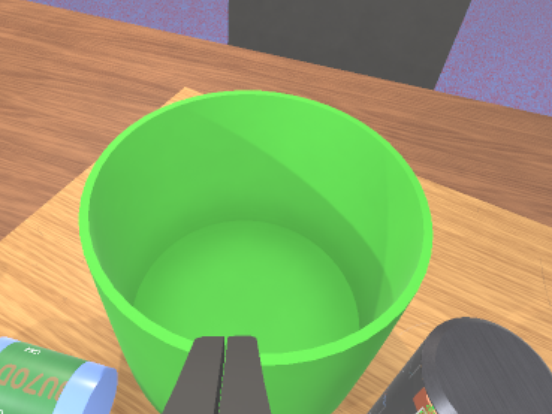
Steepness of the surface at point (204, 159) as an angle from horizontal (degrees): 90°
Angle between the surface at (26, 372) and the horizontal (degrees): 8°
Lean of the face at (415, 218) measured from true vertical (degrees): 1°
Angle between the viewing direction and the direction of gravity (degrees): 40°
